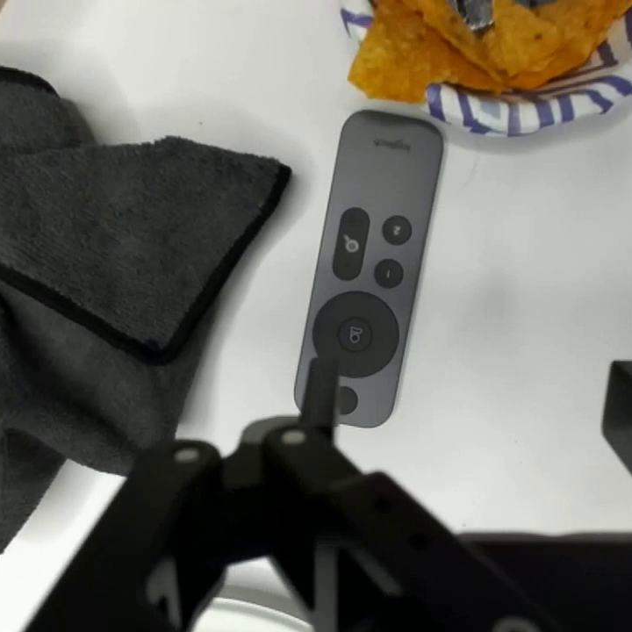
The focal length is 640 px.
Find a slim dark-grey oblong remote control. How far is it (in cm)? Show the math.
Pixel: (370, 262)
Endpoints: (338, 423), (397, 116)
Span in the image = sqrt((397 - 338)**2 + (423 - 116)**2) = 313 px
Physical span ~ 14.2 cm
Depth = focal length * physical span / span in the image = 640 * 14.2 / 313 = 29.0 cm
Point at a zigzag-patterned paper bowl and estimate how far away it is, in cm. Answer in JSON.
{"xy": [526, 112], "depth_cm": 25.4}
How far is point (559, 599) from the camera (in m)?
0.08
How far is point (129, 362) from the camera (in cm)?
26.0
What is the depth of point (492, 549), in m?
0.09
